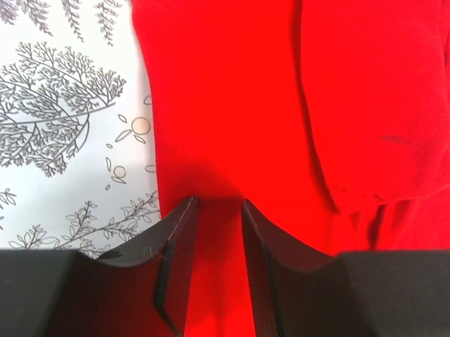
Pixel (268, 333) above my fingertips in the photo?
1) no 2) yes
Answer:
1
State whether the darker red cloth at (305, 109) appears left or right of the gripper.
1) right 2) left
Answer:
1
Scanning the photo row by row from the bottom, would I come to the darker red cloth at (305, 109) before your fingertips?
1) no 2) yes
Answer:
1
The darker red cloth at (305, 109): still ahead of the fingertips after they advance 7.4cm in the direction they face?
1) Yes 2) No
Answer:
2
